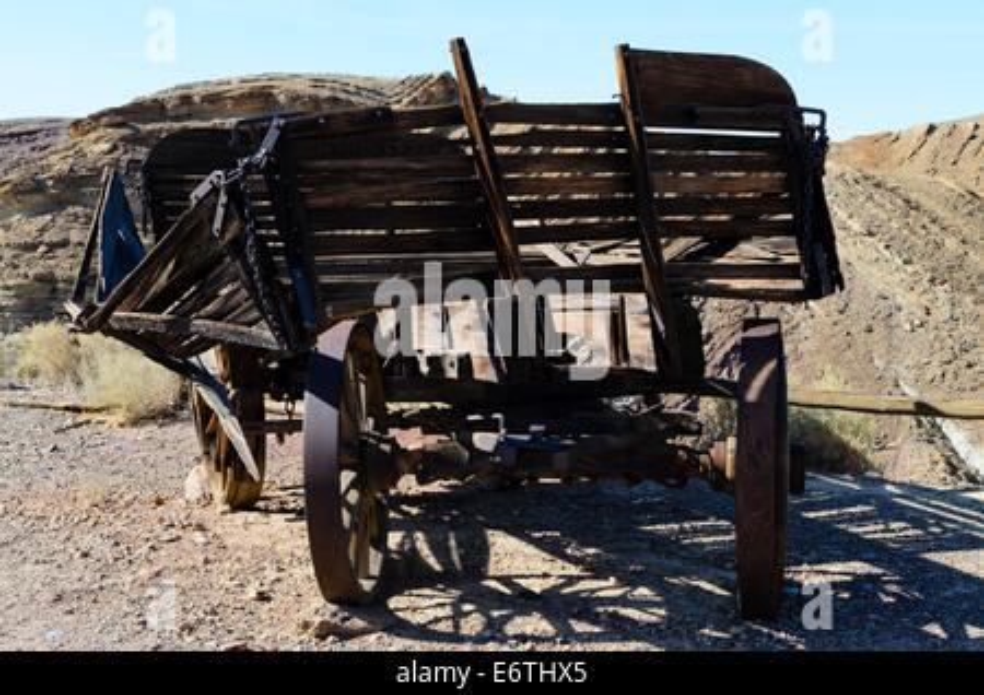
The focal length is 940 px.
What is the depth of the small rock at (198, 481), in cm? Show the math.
Endpoints: (198, 463), (198, 504)
Real size ≈ 25.9 cm
Size in the image = 504 - 463 = 41 px
Distance from the camera = focal length * real size / size in the image = 940 * 25.9 / 41 = 593.8 cm
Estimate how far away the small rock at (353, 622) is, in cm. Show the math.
Endpoints: (298, 623), (396, 623)
Real size ≈ 37.8 cm
Size in the image = 396 - 298 = 98 px
Distance from the camera = focal length * real size / size in the image = 940 * 37.8 / 98 = 362.6 cm
